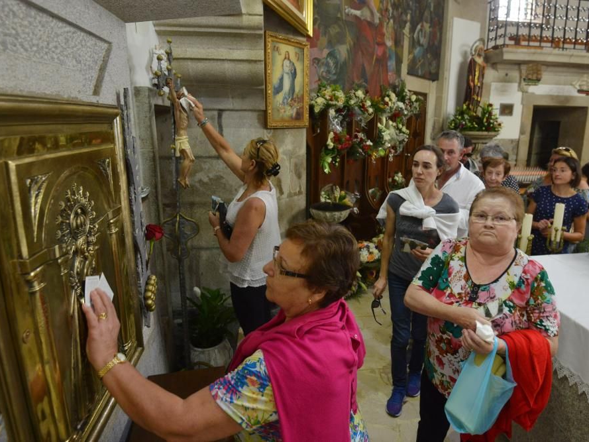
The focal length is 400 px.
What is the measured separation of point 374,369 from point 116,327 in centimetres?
250

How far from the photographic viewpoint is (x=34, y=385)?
80cm

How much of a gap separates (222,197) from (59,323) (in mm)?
2271

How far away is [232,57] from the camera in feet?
9.04

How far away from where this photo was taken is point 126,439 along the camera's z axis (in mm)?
1388

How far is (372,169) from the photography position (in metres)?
5.56

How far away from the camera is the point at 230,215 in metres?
2.28

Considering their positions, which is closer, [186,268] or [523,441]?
[523,441]

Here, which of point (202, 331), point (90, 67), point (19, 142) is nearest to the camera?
point (19, 142)

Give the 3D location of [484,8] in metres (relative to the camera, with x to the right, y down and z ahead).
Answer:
(4.23, -4.73, 8.88)

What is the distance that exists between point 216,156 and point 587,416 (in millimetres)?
2661

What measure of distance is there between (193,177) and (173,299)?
0.94 m

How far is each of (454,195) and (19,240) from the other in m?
2.73

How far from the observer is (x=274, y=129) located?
3430 millimetres

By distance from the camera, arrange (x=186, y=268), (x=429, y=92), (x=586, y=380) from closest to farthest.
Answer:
(x=586, y=380)
(x=186, y=268)
(x=429, y=92)

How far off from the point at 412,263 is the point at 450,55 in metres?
7.59

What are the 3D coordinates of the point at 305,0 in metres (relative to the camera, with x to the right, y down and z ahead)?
(0.11, -2.07, 3.75)

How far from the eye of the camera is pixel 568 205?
2947 millimetres

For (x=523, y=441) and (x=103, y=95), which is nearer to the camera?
(x=103, y=95)

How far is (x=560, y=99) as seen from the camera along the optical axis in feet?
31.1

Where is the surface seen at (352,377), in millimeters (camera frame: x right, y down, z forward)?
(170, 455, 1161)

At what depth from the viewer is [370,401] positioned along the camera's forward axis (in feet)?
9.12

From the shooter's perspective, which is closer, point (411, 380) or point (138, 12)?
point (138, 12)
